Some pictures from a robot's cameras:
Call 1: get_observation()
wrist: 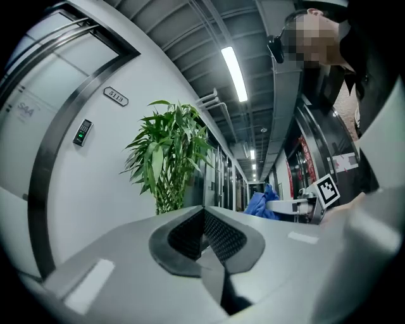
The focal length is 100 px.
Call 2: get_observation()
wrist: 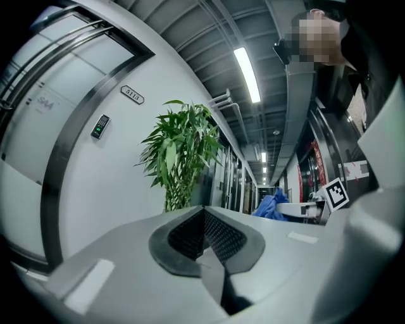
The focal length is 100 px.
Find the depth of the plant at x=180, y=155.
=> Around 0.63 m.
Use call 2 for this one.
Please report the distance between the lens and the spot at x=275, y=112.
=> Around 2.11 m.
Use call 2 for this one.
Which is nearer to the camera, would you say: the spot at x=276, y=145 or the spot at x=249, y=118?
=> The spot at x=249, y=118.
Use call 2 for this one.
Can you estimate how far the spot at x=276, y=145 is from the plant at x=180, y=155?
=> Around 4.11 m.
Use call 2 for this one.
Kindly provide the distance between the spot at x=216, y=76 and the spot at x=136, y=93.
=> Around 1.79 m.
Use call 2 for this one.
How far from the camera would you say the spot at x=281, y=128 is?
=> Around 2.49 m.
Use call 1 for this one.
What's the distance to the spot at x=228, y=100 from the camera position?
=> Around 2.20 m.
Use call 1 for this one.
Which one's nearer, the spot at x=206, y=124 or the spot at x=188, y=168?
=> The spot at x=188, y=168.
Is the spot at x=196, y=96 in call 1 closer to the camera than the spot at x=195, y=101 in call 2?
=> No.
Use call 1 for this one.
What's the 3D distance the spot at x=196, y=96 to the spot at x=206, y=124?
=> Around 0.72 m.
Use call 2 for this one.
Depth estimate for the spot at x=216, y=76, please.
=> Around 1.67 m.
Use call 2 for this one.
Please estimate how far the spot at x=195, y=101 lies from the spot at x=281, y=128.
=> Around 2.85 m.
